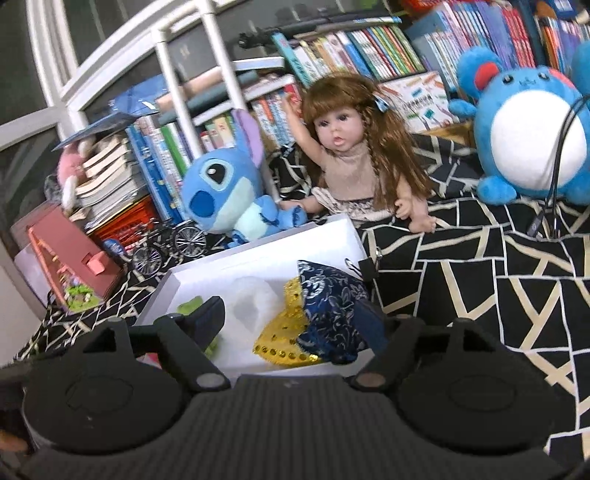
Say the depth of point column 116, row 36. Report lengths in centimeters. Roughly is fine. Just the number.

51

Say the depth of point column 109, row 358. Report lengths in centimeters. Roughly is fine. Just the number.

6

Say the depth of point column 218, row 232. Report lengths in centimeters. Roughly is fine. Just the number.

45

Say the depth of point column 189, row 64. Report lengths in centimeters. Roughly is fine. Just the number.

62

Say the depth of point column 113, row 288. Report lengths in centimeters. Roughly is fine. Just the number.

54

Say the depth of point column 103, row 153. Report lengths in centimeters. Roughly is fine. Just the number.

50

